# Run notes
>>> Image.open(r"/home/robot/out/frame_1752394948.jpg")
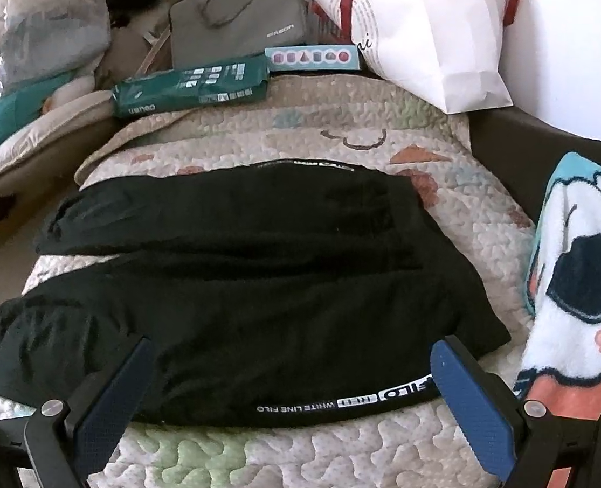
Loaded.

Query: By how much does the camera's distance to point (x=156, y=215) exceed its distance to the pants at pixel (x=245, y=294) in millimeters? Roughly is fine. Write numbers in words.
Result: Seventy-five millimetres.
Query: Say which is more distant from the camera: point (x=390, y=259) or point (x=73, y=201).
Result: Point (x=73, y=201).
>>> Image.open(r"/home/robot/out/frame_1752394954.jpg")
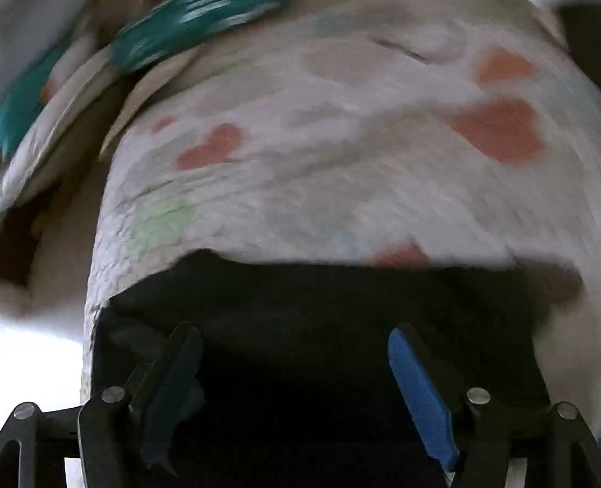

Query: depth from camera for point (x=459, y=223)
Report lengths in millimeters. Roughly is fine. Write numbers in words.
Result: Two hundred sixty-eight millimetres.
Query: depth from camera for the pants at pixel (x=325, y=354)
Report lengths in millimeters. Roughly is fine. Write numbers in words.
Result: Two hundred thirty-seven millimetres.
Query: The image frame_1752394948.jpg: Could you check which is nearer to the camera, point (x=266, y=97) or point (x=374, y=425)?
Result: Point (x=374, y=425).
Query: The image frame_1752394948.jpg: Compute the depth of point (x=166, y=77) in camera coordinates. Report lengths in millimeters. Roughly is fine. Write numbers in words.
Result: Six hundred millimetres.
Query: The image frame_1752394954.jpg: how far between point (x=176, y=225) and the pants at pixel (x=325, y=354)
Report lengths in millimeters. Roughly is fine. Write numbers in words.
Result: Two hundred twenty-six millimetres.
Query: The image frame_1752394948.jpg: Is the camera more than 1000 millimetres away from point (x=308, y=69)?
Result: No.
